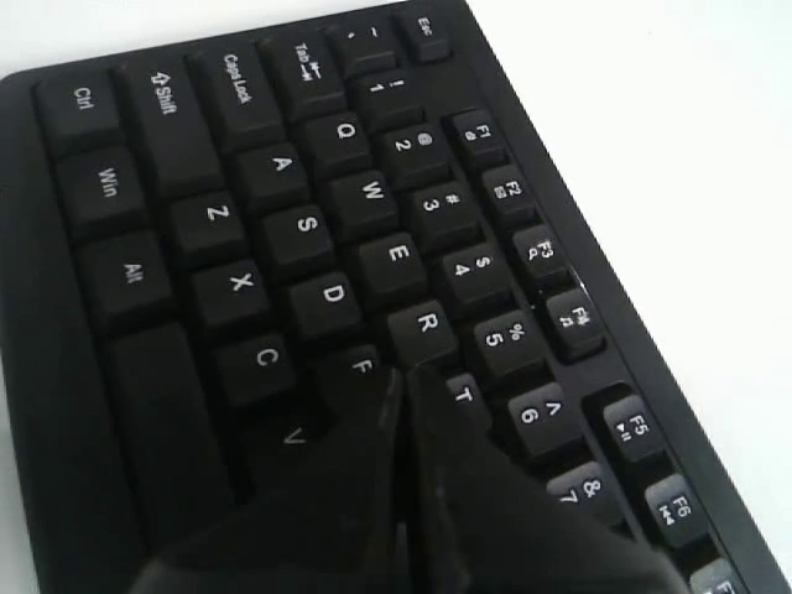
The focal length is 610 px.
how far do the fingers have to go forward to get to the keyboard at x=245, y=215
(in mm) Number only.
44

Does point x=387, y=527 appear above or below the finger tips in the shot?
below

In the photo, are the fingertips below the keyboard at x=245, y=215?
yes

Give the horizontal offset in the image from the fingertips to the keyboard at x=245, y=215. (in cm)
4 to the left

